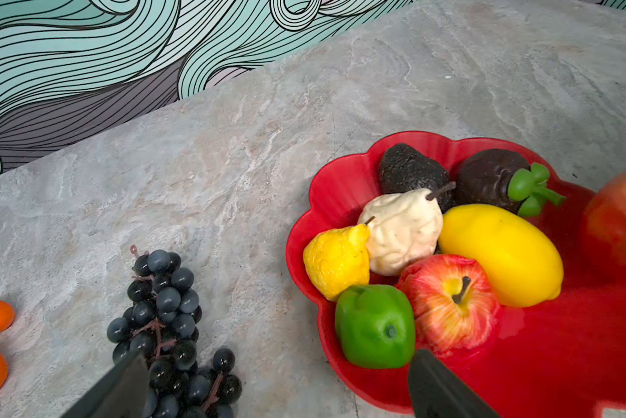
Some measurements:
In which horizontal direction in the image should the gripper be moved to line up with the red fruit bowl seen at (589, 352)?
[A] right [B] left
A
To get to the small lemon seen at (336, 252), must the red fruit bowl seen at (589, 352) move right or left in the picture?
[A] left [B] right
A
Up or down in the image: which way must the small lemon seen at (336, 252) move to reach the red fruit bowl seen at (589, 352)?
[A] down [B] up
A
